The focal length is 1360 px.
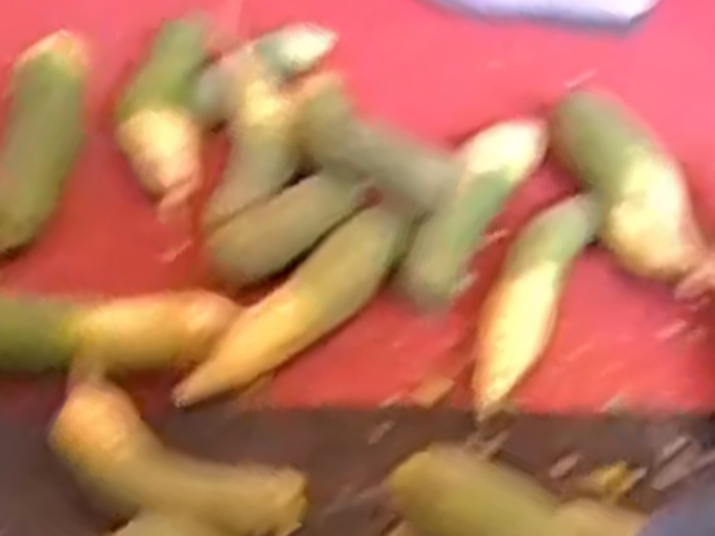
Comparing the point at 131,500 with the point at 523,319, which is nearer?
the point at 131,500

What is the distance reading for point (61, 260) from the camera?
48.76 inches

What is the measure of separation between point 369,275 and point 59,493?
0.264m

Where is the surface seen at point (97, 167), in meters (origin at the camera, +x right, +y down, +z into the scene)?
(-0.229, -0.089, 1.212)

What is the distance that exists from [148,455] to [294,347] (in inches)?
5.53

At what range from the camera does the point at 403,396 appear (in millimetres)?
968

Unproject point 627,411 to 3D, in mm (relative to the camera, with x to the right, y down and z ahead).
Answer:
(187, 100, 943)

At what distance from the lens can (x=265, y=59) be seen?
1.188 meters

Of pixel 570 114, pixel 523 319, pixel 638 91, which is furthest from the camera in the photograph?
pixel 638 91

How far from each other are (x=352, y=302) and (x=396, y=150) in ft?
0.423

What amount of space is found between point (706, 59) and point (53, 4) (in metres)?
0.808

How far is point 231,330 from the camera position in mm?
934

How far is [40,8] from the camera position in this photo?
5.491 feet

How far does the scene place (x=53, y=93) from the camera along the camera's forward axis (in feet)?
3.795

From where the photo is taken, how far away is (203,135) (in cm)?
115.6

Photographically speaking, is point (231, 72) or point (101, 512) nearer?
point (101, 512)

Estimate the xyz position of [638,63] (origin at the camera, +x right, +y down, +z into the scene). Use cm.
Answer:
(27.4, -19.9, 130.8)

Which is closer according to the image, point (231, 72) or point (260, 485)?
point (260, 485)

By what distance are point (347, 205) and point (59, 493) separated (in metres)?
0.290

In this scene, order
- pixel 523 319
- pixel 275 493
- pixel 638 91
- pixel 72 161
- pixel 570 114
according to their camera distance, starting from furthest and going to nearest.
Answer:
pixel 638 91, pixel 72 161, pixel 570 114, pixel 523 319, pixel 275 493

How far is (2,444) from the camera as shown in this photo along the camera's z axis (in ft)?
3.012

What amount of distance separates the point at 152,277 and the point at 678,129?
0.539 metres

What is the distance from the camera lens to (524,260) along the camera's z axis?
1.079 meters
